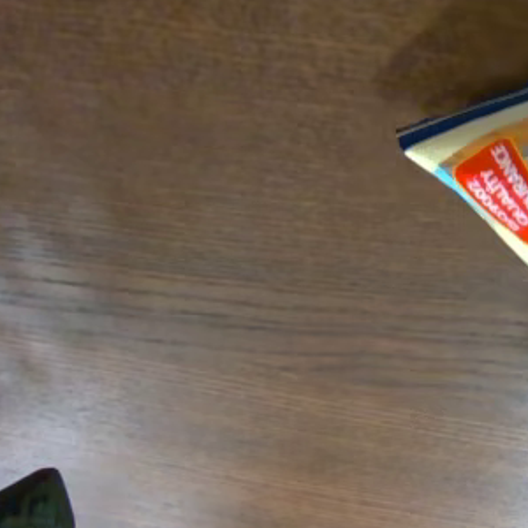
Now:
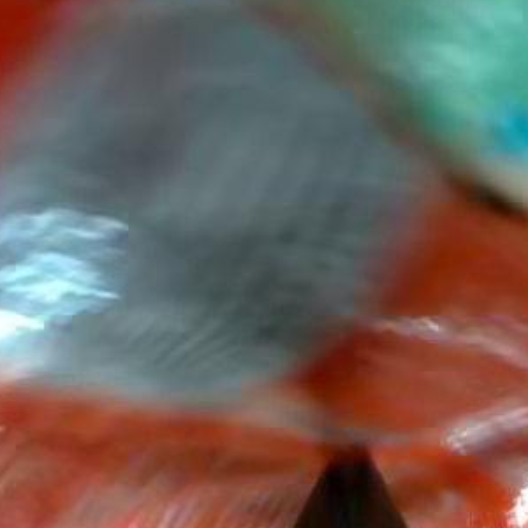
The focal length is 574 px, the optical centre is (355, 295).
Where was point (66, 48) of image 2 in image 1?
out of view
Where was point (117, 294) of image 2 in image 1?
out of view
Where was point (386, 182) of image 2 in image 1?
out of view
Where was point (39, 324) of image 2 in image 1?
out of view
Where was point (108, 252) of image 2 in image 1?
out of view
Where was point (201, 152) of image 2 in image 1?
out of view
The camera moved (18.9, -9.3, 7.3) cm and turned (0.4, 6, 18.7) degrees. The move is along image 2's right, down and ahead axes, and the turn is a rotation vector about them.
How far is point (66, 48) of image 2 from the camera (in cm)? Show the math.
Match in image 1: out of view, so can't triangulate
Depth by eye ≈ 8.4 cm
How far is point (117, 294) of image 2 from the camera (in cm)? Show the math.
Match in image 1: out of view, so can't triangulate
Depth by eye ≈ 10.1 cm
